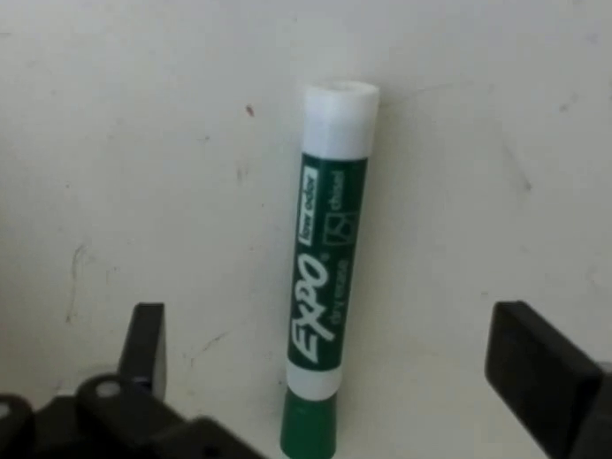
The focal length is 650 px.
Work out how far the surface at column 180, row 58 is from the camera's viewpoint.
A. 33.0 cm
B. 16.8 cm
B
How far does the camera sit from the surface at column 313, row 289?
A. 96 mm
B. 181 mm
B
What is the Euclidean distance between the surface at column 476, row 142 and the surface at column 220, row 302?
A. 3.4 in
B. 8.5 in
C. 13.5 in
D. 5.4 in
A
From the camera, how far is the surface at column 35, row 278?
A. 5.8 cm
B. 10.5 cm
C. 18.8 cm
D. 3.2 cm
C
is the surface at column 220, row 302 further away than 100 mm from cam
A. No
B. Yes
B
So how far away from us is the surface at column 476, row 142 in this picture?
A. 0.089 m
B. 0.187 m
B
